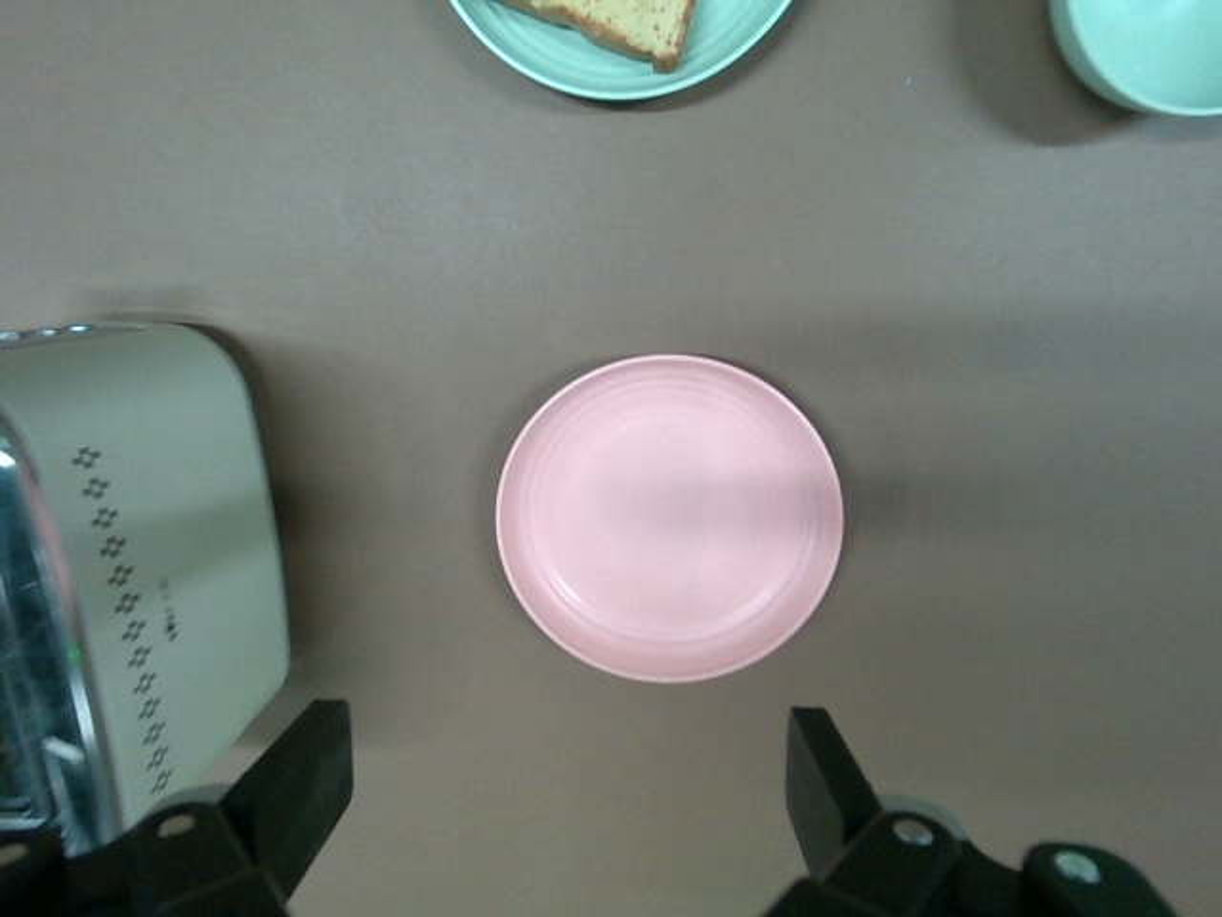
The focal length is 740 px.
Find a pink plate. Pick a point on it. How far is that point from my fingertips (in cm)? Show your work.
Where the fingertips would meet: at (570, 746), depth: about 16.4 cm
Pink plate: at (673, 511), depth: about 44.7 cm
Ahead = object depth - fingertip depth = 44.7 - 16.4 = 28.3 cm
Right of the fingertips: about 4.4 cm
Down from the fingertips: about -3.6 cm
Straight-line distance = sqrt(ahead^2 + right^2 + down^2) = sqrt(28.3^2 + 4.4^2 + (-3.6)^2) = 28.9 cm
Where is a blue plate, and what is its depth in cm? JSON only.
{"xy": [554, 56], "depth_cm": 37.7}
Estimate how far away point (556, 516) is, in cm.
45.0
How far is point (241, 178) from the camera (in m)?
0.409
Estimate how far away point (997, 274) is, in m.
0.401
